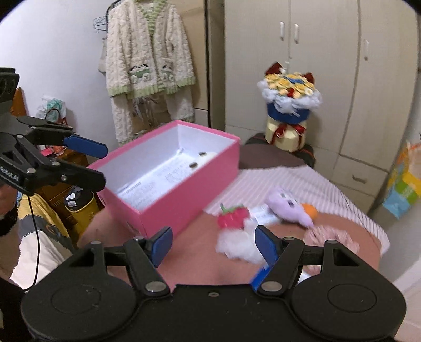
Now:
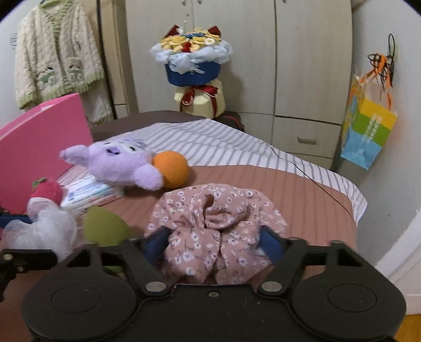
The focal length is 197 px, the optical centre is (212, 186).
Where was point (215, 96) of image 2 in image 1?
[302, 135]
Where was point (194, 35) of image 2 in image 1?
[296, 81]
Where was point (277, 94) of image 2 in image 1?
[345, 137]
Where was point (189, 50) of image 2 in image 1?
[292, 96]
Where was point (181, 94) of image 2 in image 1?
[275, 126]
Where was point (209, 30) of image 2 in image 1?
[306, 76]
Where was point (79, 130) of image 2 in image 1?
[234, 164]
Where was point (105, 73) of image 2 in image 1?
[195, 80]
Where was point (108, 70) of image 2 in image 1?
[197, 77]
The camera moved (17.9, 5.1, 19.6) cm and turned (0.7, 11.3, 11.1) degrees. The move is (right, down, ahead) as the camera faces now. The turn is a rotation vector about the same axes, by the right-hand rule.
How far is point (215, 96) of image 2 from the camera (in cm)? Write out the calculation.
In image 1: (302, 135)
Lens distortion: too large to triangulate
Estimated depth ≈ 66.7 cm
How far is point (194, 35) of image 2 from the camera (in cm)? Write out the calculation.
In image 1: (296, 81)
Lens distortion: too large to triangulate
Estimated depth ≈ 52.2 cm
